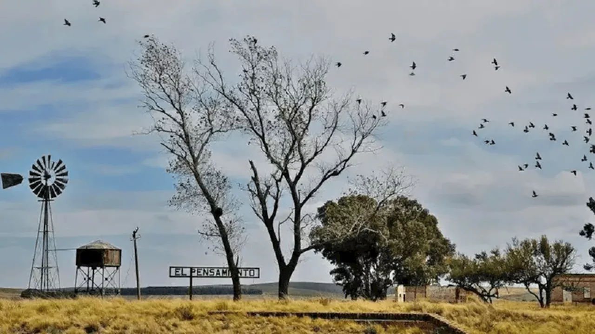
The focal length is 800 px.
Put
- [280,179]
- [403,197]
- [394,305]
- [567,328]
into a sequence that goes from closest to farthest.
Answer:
[567,328]
[394,305]
[280,179]
[403,197]

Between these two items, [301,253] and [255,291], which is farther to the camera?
[255,291]

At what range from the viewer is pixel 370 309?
30094 mm

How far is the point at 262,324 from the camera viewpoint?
1085 inches

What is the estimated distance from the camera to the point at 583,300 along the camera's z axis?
56.5 m

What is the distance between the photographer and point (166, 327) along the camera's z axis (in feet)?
88.2

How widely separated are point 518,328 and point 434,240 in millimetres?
36791

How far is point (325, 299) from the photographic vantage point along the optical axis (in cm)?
3294

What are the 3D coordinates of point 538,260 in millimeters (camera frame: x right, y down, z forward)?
(16150, 6257, 53906)

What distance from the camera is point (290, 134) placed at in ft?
126

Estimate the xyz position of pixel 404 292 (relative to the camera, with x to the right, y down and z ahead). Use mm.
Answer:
(7335, 8608, 54969)

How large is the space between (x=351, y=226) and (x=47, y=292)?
19.8 meters

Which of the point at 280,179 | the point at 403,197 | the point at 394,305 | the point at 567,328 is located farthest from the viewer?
the point at 403,197

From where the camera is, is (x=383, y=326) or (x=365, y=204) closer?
(x=383, y=326)

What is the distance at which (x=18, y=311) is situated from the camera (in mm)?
28641

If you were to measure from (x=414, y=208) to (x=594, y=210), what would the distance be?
13.6 meters

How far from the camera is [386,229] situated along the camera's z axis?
53781 millimetres

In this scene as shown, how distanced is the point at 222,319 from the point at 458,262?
111ft

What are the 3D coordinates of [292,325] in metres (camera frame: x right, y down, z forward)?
(-0.18, 5.38, 27.16)

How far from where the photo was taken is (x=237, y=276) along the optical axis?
39250 mm

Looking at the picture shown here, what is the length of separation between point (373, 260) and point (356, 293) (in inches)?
108

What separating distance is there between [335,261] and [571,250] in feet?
55.9

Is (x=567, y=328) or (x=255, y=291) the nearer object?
(x=567, y=328)
